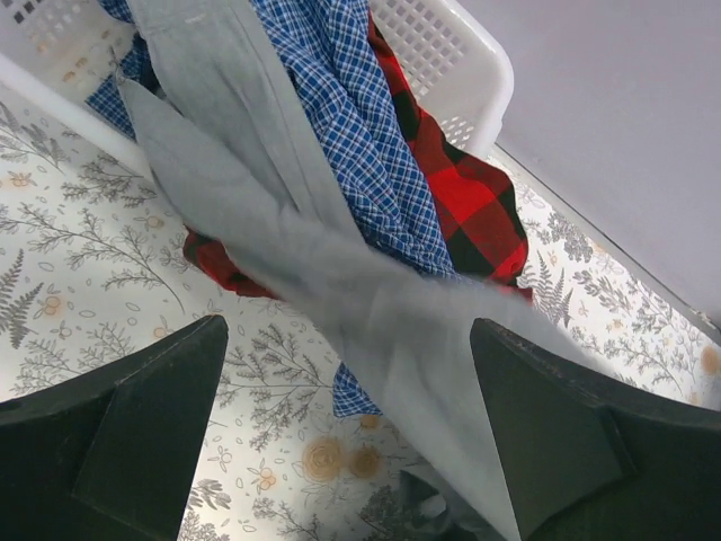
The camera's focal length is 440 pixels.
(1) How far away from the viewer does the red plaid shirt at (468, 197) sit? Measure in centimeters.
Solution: 29.9 centimetres
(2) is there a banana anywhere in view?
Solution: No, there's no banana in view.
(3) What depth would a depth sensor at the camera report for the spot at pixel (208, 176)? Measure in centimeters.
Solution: 22.4 centimetres
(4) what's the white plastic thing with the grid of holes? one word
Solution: Basket
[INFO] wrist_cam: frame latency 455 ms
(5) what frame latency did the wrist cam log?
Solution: It logged a frame latency of 455 ms.
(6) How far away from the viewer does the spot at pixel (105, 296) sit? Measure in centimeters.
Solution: 34.0 centimetres
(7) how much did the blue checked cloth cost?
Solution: Can't tell from a photo.
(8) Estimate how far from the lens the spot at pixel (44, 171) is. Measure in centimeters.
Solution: 33.2 centimetres
